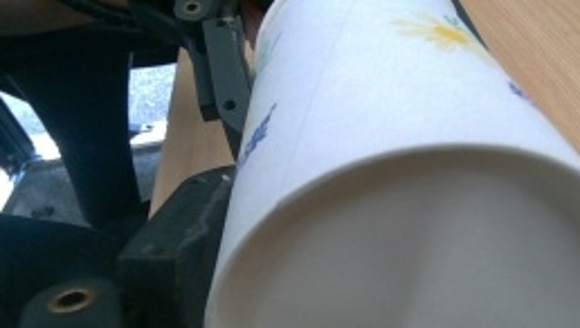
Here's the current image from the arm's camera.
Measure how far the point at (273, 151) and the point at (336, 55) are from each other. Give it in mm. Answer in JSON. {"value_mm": 21}
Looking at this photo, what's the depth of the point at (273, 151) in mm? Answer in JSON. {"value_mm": 63}
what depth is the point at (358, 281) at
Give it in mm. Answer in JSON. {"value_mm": 61}
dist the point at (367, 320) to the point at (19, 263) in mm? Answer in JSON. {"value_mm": 332}
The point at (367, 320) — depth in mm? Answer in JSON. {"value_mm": 63}
